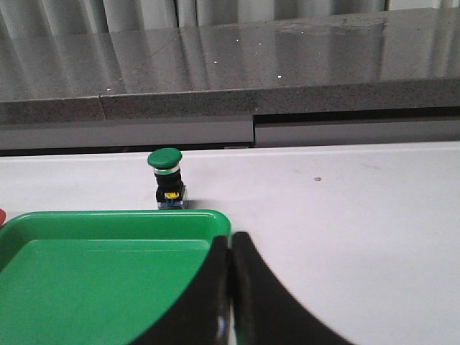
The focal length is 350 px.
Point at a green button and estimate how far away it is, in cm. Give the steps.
Pixel: (163, 158)
Edges: (148, 158), (181, 158)
Apparent size = 181 - 148 = 33 px
Real size ≈ 3.6 cm
Distance = focal length * real size / apparent size = 350 * 3.6 / 33 = 38.2 cm
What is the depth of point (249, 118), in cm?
53.3
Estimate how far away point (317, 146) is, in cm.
53.9
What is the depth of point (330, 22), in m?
0.91
